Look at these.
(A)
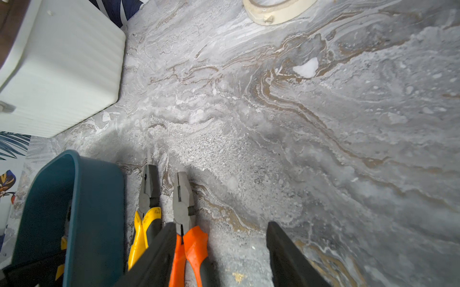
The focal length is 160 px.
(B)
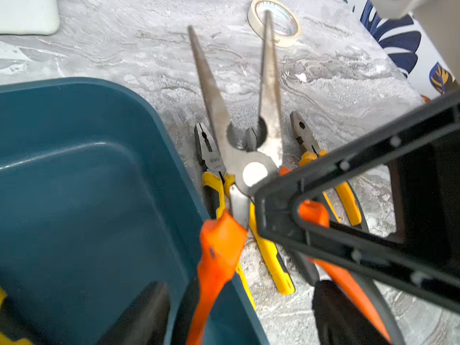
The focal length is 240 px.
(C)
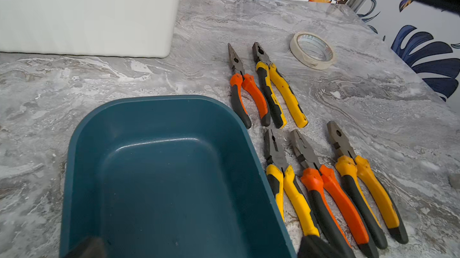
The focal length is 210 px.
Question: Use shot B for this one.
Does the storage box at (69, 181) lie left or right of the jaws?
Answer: left

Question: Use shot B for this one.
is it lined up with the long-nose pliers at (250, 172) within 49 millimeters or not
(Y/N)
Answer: Y

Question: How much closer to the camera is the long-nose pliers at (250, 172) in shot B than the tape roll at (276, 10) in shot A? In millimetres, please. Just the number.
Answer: 66

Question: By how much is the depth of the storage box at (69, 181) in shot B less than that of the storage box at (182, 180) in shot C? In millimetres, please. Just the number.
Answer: 50

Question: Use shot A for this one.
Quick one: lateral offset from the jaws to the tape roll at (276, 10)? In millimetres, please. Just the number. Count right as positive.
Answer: +55

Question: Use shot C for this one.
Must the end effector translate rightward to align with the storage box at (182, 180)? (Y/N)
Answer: N

